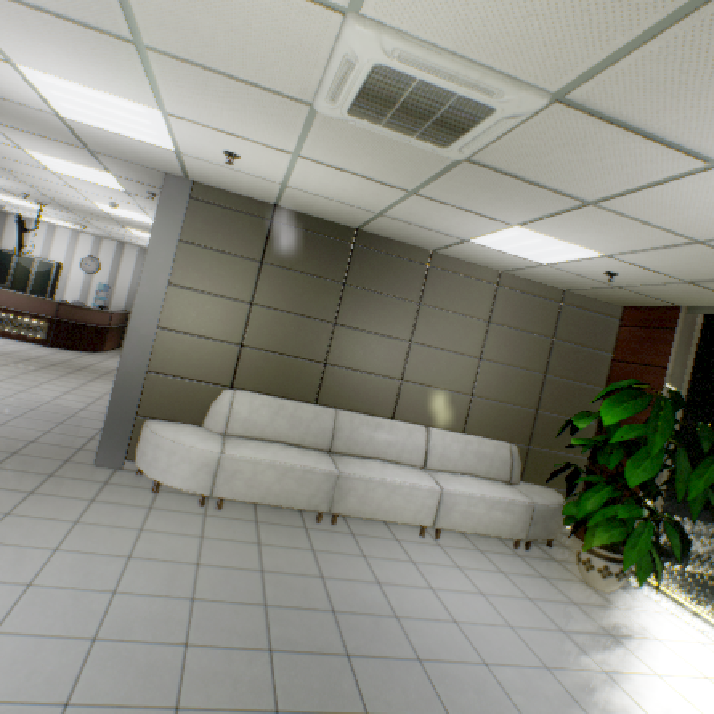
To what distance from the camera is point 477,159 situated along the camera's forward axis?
3.23 metres

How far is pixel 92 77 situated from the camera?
11.3 ft

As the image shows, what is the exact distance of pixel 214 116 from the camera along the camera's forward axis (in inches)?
142

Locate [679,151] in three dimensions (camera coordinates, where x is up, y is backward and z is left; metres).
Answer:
(1.06, -2.53, -1.66)

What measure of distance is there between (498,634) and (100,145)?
5.74 meters

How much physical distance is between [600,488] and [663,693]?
1.94 metres

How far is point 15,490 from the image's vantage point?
4702 mm

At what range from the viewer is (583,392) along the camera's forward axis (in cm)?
712

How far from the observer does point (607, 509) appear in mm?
5140

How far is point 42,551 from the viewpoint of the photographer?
3.82 meters

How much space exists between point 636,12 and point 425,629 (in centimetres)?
393

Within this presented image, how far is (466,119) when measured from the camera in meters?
2.62

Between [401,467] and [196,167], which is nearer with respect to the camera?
[196,167]

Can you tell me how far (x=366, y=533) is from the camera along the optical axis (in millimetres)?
5557

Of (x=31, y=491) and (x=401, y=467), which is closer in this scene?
(x=31, y=491)

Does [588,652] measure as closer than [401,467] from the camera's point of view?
Yes

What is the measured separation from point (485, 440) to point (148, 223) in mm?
7850

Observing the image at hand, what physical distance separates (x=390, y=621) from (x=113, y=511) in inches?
103

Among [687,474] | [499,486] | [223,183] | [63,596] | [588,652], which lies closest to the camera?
[63,596]

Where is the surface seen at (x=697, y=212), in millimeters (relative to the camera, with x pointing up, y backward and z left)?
(944, -3226, -2219)

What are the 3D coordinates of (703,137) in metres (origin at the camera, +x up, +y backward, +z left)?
(1.05, -2.33, -1.65)

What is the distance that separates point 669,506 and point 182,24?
673cm

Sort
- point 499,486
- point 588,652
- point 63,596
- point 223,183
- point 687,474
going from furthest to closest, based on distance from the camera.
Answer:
point 499,486
point 223,183
point 687,474
point 588,652
point 63,596
